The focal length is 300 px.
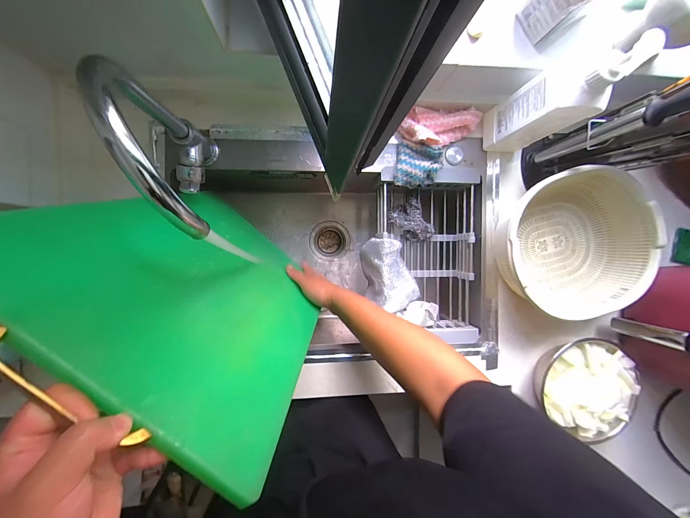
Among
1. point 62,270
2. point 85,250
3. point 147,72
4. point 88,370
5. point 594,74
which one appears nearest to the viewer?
point 88,370

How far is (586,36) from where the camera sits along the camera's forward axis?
0.561 m

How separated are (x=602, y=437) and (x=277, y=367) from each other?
2.070 feet

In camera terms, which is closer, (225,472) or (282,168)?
(225,472)

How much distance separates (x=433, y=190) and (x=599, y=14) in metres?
0.410

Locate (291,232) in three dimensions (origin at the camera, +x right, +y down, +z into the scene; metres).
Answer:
(-0.141, -0.070, 0.778)

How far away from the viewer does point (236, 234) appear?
56.8 cm

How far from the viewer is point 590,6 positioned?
0.546 m

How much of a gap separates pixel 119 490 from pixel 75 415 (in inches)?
3.26

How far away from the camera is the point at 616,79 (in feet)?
1.253

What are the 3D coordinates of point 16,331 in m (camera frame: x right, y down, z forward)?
(-0.239, 0.053, 0.216)

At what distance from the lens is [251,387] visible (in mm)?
338

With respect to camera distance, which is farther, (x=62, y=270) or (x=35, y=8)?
(x=35, y=8)

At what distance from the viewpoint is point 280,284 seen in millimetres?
543

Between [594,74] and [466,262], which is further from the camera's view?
[466,262]

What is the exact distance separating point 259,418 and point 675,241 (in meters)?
0.929

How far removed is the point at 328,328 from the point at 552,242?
528mm

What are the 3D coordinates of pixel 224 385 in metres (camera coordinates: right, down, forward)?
(-0.129, 0.136, 0.317)

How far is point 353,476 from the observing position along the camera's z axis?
300 mm

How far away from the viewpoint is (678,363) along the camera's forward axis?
1.755 feet

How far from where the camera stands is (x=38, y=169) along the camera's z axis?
45.4 cm

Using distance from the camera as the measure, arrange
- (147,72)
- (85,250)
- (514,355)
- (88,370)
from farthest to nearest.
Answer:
(514,355)
(147,72)
(85,250)
(88,370)

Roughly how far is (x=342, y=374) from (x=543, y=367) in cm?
41.6
